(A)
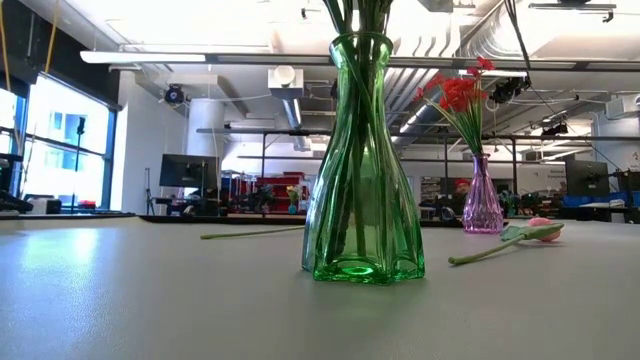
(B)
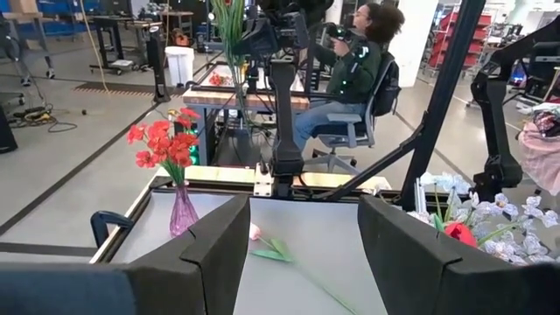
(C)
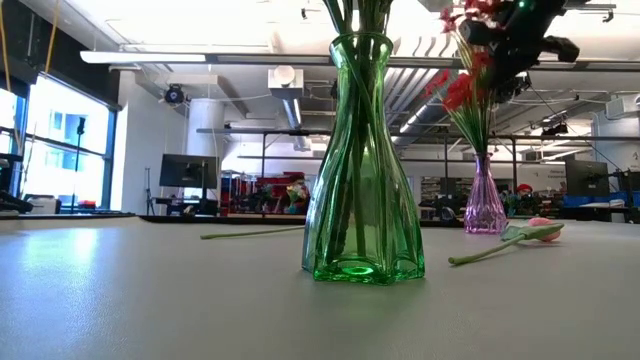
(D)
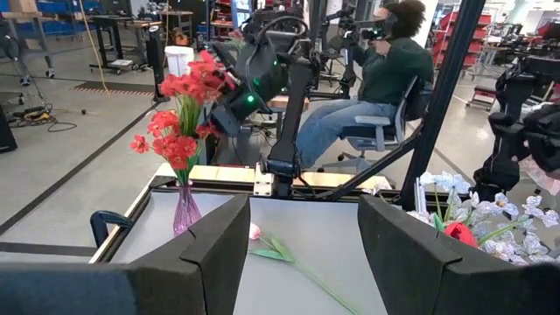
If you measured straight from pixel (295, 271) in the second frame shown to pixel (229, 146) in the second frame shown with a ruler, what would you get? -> 2.13 m
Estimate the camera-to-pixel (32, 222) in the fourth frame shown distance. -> 1.84 m
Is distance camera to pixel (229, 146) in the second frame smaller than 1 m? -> no
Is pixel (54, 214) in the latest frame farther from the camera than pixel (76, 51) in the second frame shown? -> no
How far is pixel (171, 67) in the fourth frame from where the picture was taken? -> 4.33 m
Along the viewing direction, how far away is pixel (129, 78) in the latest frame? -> 4.92 m
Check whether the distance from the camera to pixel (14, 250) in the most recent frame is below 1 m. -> no
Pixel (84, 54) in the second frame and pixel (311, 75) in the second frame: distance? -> 5.80 m
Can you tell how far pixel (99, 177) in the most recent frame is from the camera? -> 2.35 m
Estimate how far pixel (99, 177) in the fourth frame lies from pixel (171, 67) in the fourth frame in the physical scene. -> 2.53 m
